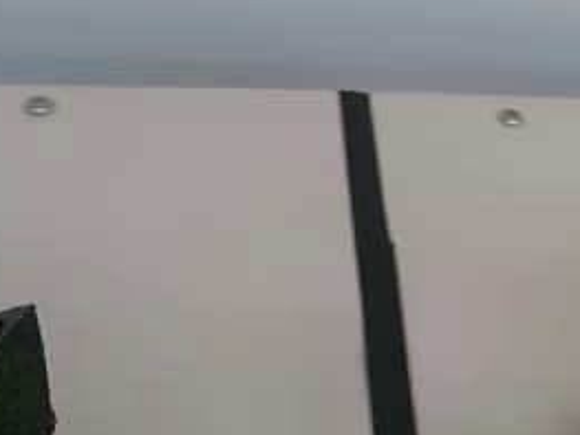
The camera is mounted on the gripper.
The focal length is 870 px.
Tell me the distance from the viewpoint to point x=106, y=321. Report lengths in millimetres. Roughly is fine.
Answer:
387
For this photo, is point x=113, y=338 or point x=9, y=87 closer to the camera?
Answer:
point x=113, y=338
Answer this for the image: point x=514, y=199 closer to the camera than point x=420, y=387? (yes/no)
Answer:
No.
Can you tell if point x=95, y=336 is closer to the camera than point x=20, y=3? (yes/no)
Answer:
Yes.
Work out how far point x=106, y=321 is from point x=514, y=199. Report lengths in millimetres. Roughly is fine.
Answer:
212
